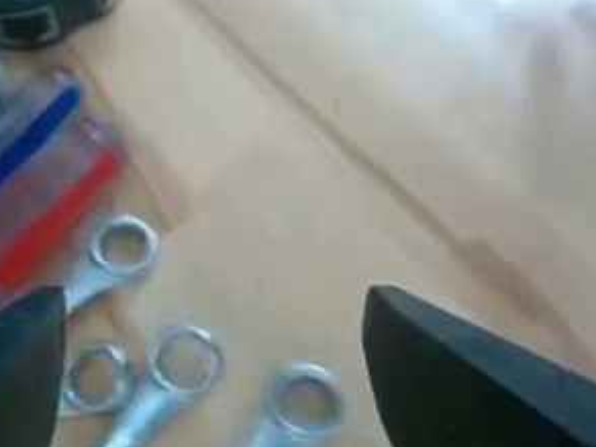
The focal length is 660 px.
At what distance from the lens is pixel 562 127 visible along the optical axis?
26.0 centimetres

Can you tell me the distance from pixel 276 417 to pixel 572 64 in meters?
0.177

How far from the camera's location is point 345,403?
209mm

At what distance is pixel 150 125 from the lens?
24.7 centimetres

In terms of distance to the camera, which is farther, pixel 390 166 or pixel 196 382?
pixel 390 166

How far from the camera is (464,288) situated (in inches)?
9.01

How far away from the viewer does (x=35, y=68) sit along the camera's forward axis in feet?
0.835

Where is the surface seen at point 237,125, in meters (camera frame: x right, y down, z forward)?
(-0.023, -0.037, 0.250)

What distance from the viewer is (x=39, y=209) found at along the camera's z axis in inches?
7.98

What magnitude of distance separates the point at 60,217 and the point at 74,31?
100 mm

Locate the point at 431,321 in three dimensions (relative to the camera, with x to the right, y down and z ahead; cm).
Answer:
(1.7, 1.3, 9.4)

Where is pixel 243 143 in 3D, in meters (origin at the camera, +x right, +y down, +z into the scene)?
(-0.021, -0.030, 0.246)

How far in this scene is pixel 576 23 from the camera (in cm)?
28.2

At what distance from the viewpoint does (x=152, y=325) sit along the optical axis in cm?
21.3

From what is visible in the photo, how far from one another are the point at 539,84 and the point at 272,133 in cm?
10.3

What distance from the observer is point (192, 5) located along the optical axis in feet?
0.900

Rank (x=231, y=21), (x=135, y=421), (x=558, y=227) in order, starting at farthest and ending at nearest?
(x=231, y=21)
(x=558, y=227)
(x=135, y=421)

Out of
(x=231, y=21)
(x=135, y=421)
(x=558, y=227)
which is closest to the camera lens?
(x=135, y=421)

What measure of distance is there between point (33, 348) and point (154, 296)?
0.449 feet

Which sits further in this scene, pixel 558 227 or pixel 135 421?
pixel 558 227

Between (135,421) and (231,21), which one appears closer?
(135,421)

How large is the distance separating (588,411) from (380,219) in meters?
0.167

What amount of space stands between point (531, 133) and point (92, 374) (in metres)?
0.176
